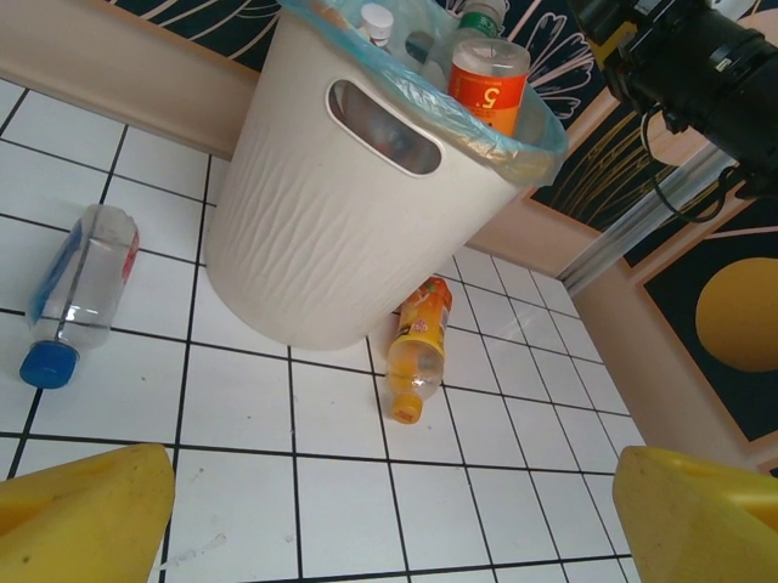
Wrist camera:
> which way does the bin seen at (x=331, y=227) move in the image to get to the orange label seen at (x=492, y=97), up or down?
up
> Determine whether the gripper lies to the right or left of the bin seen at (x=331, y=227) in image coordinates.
right
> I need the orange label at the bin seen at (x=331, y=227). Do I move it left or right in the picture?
left
